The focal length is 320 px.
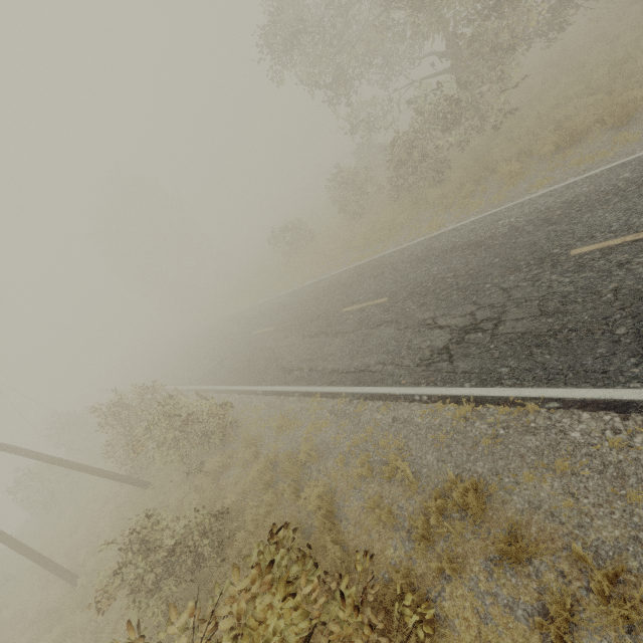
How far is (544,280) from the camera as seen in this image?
7152 mm

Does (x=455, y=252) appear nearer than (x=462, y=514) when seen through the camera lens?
No

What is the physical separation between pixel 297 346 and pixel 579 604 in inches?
414

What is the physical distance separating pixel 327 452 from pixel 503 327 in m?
5.15

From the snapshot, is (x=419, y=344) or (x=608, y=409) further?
(x=419, y=344)

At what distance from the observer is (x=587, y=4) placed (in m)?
21.5

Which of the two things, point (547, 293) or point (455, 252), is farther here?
point (455, 252)

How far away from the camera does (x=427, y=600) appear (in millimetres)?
4605

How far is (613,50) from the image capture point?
1386 centimetres

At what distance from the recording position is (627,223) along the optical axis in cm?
677

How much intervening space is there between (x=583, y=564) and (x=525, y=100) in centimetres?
1961

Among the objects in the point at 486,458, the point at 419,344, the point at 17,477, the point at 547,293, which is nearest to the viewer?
the point at 486,458

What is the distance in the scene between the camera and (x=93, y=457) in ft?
73.0

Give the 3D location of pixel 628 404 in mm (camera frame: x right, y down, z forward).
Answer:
(4497, 1215, 4711)

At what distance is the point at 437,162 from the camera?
1639 centimetres

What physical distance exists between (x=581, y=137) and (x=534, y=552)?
12808mm

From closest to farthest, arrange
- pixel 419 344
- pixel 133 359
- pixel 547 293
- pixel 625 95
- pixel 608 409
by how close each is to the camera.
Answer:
pixel 608 409
pixel 547 293
pixel 419 344
pixel 625 95
pixel 133 359

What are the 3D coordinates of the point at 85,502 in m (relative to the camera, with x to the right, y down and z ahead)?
(-12.61, 9.70, 17.20)

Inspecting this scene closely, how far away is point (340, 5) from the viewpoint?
15188 millimetres

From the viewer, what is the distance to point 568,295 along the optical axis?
648 cm
